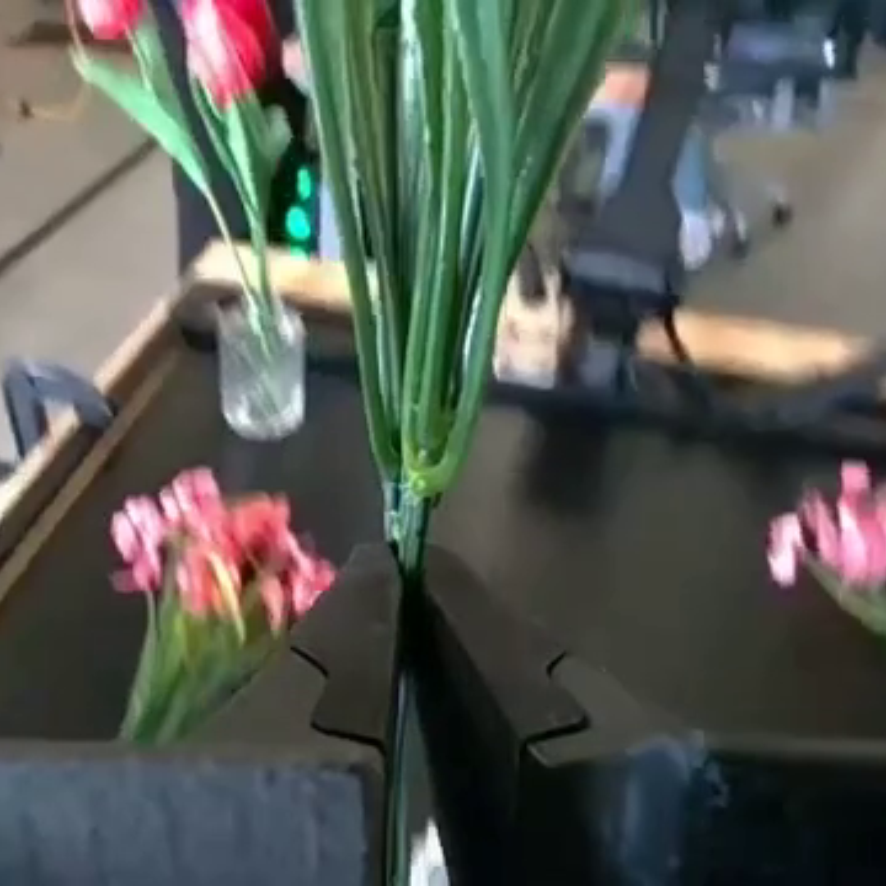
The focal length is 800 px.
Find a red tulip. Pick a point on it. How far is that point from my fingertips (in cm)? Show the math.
Where the fingertips would meet: pixel (408, 589), depth: about 11.0 cm
Red tulip: pixel (217, 47), depth: about 37.4 cm
Ahead = object depth - fingertip depth = 37.4 - 11.0 = 26.4 cm
Right of the fingertips: about -6.5 cm
Down from the fingertips: about -20.9 cm
Total distance = sqrt(ahead^2 + right^2 + down^2) = sqrt(26.4^2 + (-6.5)^2 + (-20.9)^2) = 34.3 cm
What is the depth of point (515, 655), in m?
0.072
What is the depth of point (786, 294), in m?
2.529
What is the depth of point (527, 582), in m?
0.520
